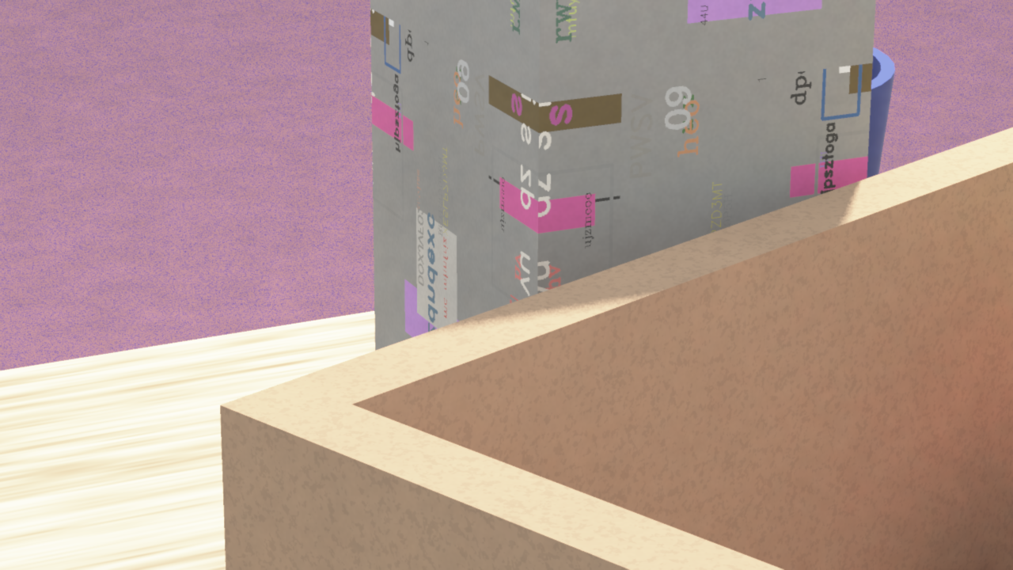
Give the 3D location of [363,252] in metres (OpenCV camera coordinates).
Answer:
(-0.164, -0.037, 3.036)

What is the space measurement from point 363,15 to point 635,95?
3.705 meters

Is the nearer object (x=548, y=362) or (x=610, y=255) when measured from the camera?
(x=548, y=362)

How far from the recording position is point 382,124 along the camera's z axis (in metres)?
0.512

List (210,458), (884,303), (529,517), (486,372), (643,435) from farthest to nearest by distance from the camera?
(210,458)
(884,303)
(643,435)
(486,372)
(529,517)

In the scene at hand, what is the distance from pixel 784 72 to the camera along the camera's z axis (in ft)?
1.523

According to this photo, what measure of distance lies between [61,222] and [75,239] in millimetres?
71

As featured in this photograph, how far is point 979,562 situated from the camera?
0.503 m

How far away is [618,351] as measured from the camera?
40.7cm

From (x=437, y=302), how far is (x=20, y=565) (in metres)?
0.148

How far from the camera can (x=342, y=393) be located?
1.215 feet

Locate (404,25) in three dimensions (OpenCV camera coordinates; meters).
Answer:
(-0.019, -0.049, 0.495)

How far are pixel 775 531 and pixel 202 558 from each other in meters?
0.189

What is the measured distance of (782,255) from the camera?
0.433 m

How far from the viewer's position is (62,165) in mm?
3361

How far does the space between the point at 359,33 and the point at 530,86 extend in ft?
11.795

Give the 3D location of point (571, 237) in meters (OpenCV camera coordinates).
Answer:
(0.011, -0.008, 0.456)

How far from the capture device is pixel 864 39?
469 mm

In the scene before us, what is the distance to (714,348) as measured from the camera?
0.425 metres

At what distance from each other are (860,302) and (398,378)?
109 millimetres

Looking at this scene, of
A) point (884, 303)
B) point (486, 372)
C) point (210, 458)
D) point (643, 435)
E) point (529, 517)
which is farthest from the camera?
point (210, 458)

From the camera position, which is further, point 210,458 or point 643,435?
point 210,458
